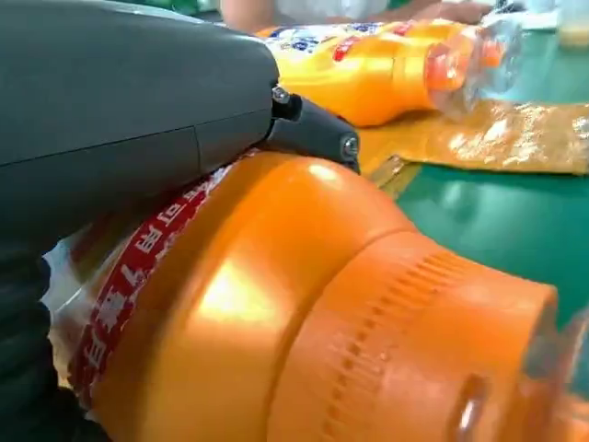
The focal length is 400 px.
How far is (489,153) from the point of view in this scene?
271 millimetres

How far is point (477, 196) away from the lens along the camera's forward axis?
0.24m

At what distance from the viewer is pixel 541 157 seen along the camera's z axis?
0.823ft

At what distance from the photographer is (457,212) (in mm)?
233

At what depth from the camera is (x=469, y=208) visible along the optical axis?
0.768 ft

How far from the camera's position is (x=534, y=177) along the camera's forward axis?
0.811 feet

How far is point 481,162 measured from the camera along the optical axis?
0.27 meters

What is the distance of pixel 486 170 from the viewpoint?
10.43 inches

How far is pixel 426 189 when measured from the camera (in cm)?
26.2
